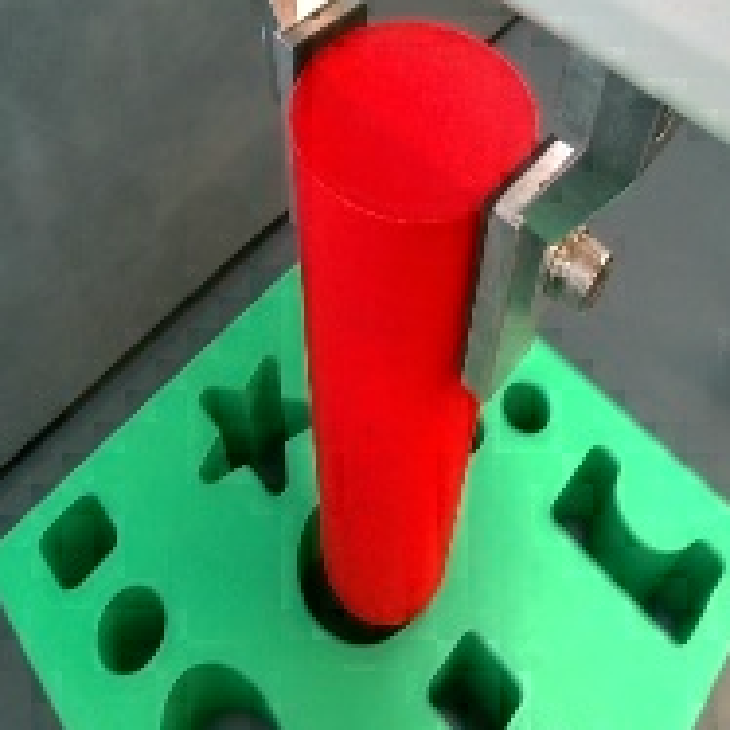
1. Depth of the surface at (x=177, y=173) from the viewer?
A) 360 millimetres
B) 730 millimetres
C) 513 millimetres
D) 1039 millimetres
A)
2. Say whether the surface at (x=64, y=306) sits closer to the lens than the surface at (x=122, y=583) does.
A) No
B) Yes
A)
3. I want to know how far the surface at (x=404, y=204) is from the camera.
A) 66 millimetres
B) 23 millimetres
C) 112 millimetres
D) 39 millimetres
C)
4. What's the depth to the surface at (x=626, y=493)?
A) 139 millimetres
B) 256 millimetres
B)
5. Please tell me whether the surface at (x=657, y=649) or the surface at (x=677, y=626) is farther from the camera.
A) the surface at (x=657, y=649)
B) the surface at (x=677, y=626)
B)
